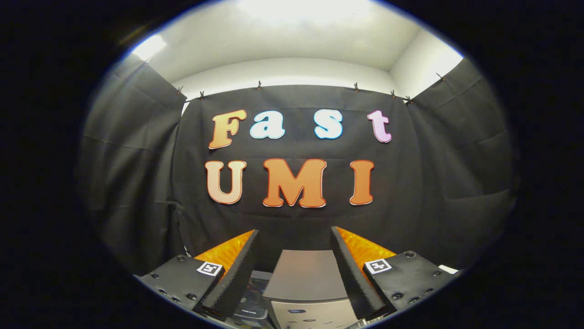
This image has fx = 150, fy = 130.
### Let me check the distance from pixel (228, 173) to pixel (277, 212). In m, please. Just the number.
0.408

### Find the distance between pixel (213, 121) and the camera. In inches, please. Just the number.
37.2

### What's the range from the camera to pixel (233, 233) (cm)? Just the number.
75.5

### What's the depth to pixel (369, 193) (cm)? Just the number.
81.8

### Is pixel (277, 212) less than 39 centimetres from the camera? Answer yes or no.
No.

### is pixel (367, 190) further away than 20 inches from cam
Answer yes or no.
Yes.

